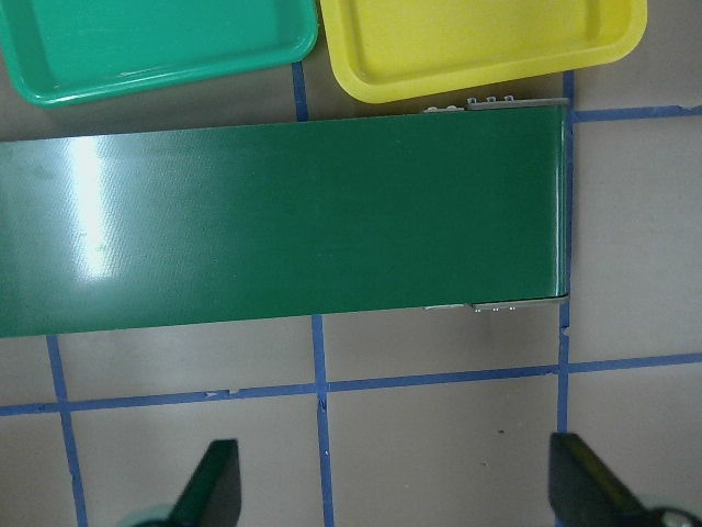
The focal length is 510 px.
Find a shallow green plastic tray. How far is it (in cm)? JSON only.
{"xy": [71, 49], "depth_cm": 42.6}
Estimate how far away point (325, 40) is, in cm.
43.4
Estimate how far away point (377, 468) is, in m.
0.51
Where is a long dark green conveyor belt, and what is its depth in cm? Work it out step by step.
Position in the image: (430, 209)
Edges: (275, 125), (288, 315)
Apparent span = sqrt((288 - 275)**2 + (315 - 125)**2) = 190 px
Real span ~ 14.7 cm
Distance = focal length * real span / apparent span = 510 * 14.7 / 190 = 39.5 cm
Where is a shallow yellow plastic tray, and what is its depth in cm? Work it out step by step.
Position in the image: (396, 49)
Edges: (329, 51), (630, 51)
Apparent span = 630 - 329 = 301 px
Real span ~ 24.7 cm
Distance = focal length * real span / apparent span = 510 * 24.7 / 301 = 41.9 cm
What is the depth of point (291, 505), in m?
0.52
